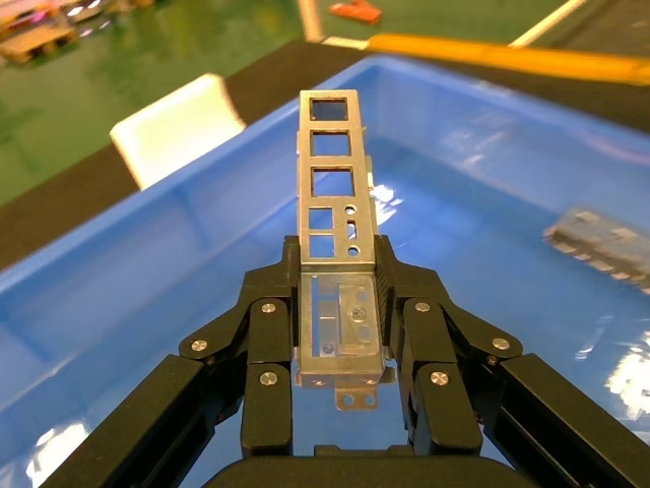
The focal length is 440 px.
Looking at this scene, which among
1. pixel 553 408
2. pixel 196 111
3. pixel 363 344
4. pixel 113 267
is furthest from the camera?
pixel 196 111

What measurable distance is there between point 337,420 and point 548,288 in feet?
0.499

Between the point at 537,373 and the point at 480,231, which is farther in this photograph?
the point at 480,231

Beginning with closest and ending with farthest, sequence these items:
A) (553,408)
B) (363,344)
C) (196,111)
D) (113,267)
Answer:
(553,408), (363,344), (113,267), (196,111)

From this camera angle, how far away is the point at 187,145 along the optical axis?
409mm

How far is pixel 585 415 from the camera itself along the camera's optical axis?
88 millimetres

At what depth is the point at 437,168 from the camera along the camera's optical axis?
34.9 centimetres

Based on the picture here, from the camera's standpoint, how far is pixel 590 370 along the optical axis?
0.790ft

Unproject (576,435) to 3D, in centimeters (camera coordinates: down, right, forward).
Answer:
(3.6, 4.8, 8.4)

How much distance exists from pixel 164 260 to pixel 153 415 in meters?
0.206

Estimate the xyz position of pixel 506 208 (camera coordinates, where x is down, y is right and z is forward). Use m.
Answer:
(-0.025, 0.128, 0.317)

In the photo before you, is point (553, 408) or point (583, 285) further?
point (583, 285)

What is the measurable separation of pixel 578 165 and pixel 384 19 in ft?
12.281

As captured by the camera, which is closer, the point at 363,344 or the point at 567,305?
the point at 363,344

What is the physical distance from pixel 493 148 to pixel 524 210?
0.050 meters

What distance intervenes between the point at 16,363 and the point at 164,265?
0.315 feet

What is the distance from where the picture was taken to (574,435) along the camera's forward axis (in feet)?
0.278

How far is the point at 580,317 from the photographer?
261mm

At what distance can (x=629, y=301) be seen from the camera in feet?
0.871

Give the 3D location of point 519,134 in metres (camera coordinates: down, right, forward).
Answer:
(-0.075, 0.133, 0.306)

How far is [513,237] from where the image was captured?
300 millimetres

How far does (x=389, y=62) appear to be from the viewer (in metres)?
0.350

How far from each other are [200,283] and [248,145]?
0.095m
